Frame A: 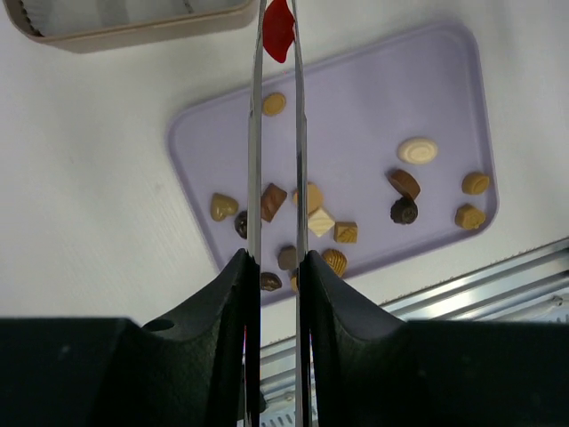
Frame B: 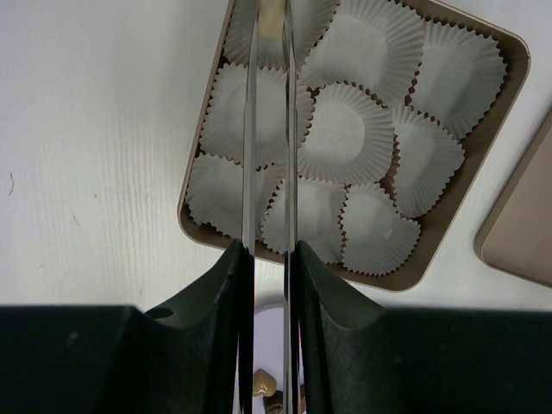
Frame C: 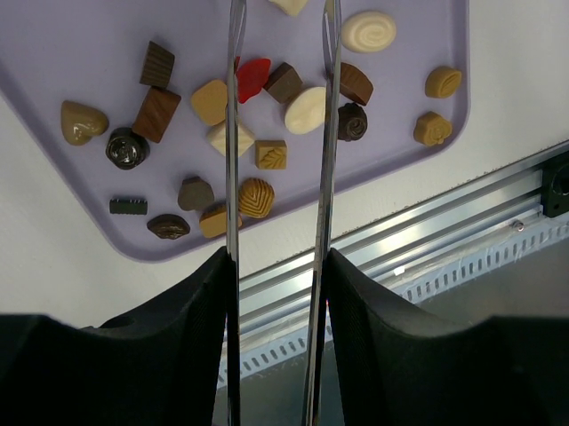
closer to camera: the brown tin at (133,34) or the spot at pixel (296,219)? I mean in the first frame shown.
brown tin at (133,34)
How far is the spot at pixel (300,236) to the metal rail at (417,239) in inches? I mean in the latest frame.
4.9
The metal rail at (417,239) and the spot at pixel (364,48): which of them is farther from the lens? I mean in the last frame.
metal rail at (417,239)
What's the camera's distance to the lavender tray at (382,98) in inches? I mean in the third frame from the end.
13.3
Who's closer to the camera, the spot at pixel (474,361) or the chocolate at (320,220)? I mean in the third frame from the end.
spot at pixel (474,361)
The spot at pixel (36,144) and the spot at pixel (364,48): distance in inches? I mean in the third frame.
9.0
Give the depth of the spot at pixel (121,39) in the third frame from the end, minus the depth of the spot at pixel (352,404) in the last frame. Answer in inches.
7.6
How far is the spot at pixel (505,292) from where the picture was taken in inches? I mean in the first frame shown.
16.4
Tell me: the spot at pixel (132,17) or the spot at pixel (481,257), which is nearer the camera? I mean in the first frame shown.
spot at pixel (132,17)
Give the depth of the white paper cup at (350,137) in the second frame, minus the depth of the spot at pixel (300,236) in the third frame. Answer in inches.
-2.5
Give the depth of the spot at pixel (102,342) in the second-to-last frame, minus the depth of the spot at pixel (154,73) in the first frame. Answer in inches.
-11.3
